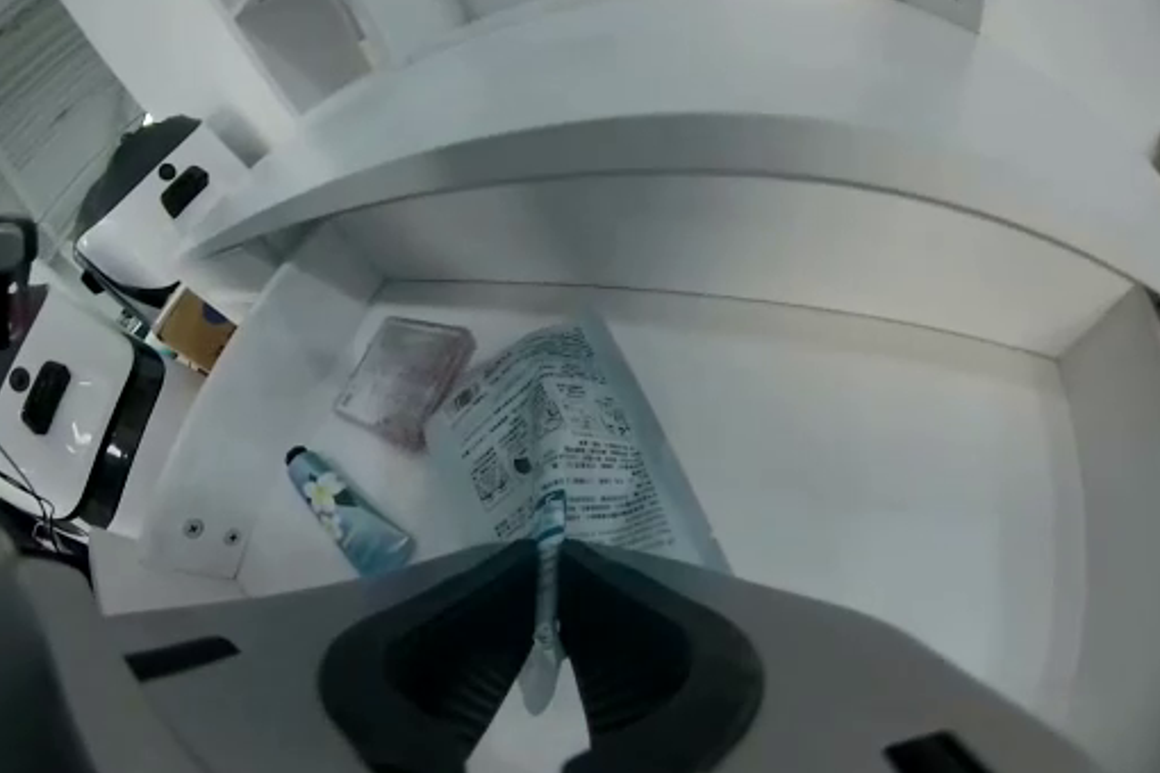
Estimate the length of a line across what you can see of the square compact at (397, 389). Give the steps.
True size ≈ 8.2 cm
Edge pixels: (375, 433), (432, 324)
Size in pixels = √((432 − 375)² + (433 − 324)²) = 123 px
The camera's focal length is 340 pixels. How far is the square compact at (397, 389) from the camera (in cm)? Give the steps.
Distance = focal length × true size / size in pixels = 340 × 8.2 / 123 = 22.7 cm
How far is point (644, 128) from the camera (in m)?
0.073
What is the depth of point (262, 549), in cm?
19.3
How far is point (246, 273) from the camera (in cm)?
25.6
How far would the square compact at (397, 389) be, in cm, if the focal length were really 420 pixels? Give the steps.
Distance = focal length × true size / size in pixels = 420 × 8.2 / 123 = 28.0 cm
